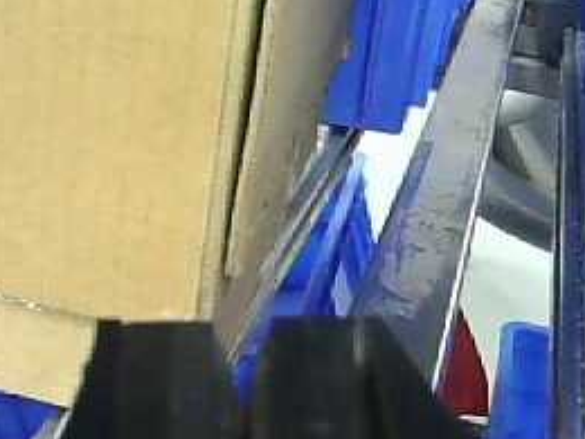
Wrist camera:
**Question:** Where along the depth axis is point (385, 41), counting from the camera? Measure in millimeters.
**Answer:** approximately 630 millimeters

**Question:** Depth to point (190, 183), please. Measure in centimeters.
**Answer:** approximately 32.3 centimeters

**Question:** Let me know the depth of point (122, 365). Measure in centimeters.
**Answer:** approximately 10.7 centimeters

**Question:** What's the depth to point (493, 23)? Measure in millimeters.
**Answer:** approximately 874 millimeters

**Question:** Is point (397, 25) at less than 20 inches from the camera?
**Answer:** nope

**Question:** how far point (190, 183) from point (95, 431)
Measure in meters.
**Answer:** approximately 0.228 meters

